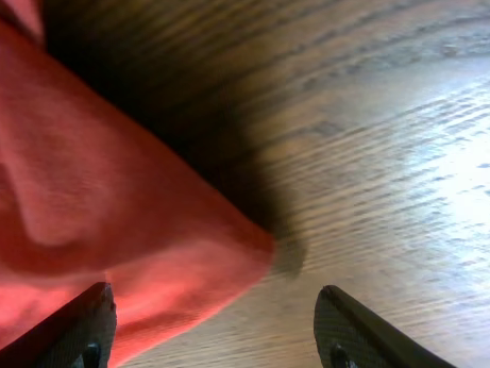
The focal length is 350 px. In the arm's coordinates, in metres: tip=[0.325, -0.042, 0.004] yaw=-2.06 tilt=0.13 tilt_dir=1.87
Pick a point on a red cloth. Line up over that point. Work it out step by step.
Red cloth: at (39, 202)
Going straight down, the gripper lands at: (216, 285)
Error right in the picture: about -0.049 m
Error up in the picture: about 0.025 m
Picture right, in the arm's axes = (cos(yaw), sin(yaw)) = (cos(-2.06), sin(-2.06)) = (-0.470, -0.883)
Picture up, in the arm's axes = (-sin(yaw), cos(yaw)) = (0.883, -0.470)
Move = error right * picture right + error up * picture up = -0.049 * (-0.470, -0.883) + 0.025 * (0.883, -0.470) = (0.045, 0.032) m
New position = tip + move = (0.325, -0.042) + (0.045, 0.032) = (0.370, -0.010) m
Length of the move = sqrt(0.045^2 + 0.032^2) = 0.055 m
Lined up before the move (within 0.02 m)? 0.055 >= 0.02, so no
